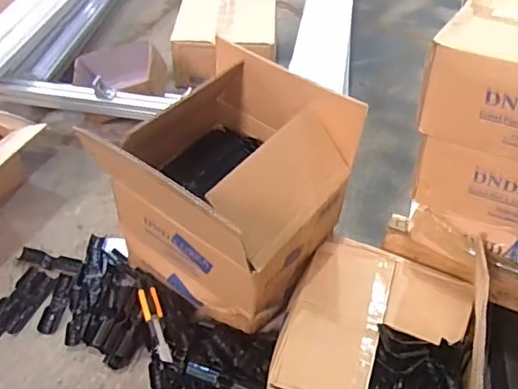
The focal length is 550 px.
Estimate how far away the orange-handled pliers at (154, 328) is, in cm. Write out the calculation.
Edges: (149, 287), (169, 363)
Actual size parallel to the image plane ≈ 13.6 cm
Size in pixels = √((169 - 149)² + (363 - 287)²) = 79 px
Distance = focal length · actual size / size in pixels = 550 · 13.6 / 79 = 94.7 cm
